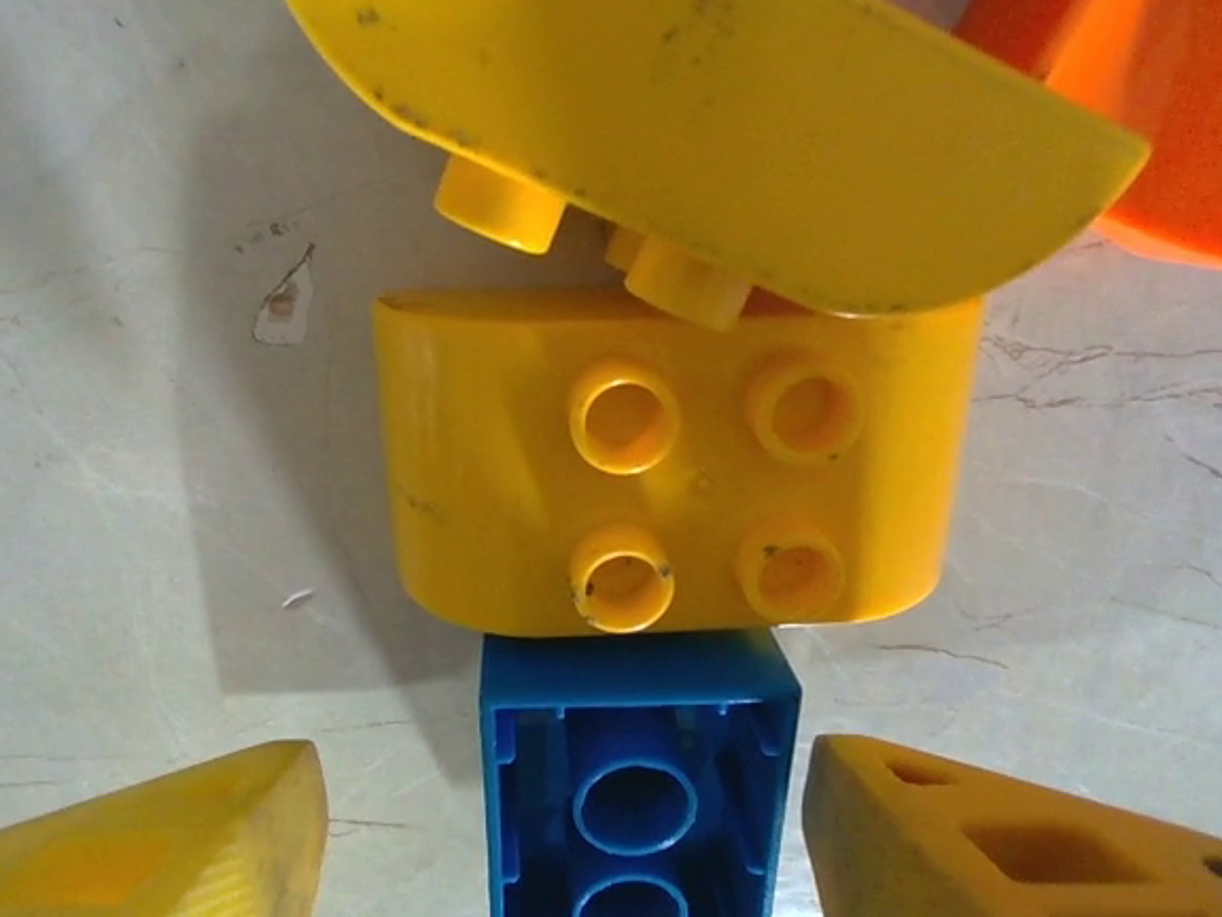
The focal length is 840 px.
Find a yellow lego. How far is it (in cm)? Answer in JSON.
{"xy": [609, 465], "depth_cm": 7.2}
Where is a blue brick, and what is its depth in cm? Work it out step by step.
Pixel: (637, 752)
Opposite edges: (486, 803), (783, 803)
Size in the image = 783 - 486 = 297 px
Physical size ≈ 3.1 cm
Distance from the camera = focal length * physical size / size in the image = 840 * 3.1 / 297 = 8.8 cm
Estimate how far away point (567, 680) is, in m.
0.08
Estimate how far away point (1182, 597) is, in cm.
10.7
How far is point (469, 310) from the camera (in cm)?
7.7
